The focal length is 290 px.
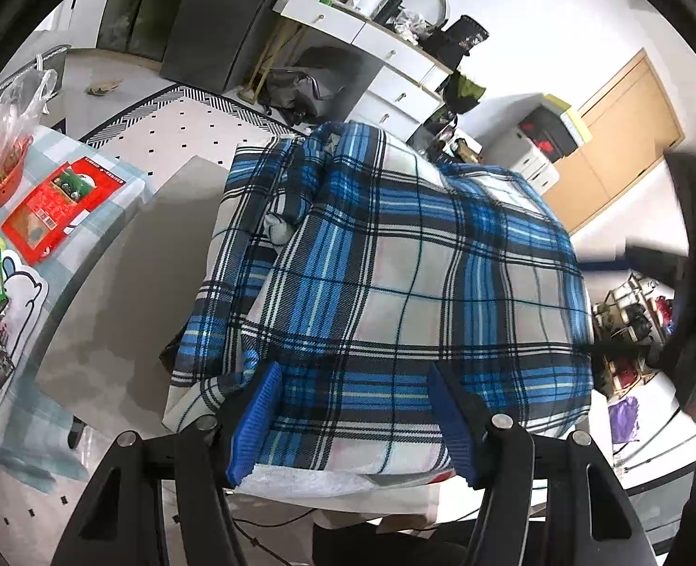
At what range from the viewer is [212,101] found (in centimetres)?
97.5

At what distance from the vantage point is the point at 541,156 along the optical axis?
1119 mm

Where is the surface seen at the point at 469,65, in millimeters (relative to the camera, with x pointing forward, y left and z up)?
(1180, -662, 1203)

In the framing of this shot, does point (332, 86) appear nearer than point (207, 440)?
No

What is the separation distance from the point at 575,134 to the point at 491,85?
547 millimetres

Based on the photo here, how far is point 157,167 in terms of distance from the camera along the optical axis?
2.238 feet

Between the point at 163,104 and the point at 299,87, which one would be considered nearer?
the point at 163,104

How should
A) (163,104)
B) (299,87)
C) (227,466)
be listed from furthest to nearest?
(299,87), (163,104), (227,466)

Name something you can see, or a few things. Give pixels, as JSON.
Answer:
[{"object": "red printed packet", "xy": [56, 211]}, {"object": "grey tabletop", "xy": [116, 272]}]

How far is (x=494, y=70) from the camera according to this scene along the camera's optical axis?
116.3 cm

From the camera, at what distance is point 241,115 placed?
102.2 centimetres

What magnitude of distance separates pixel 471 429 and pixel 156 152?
3.286ft

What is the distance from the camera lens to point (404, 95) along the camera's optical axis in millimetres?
1063

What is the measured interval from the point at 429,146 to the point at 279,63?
887 millimetres

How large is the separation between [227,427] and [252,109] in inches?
53.43

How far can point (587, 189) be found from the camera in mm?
1516

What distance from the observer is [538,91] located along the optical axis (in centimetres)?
117.0

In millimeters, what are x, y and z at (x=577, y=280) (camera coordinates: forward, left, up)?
(148, -149, 3)
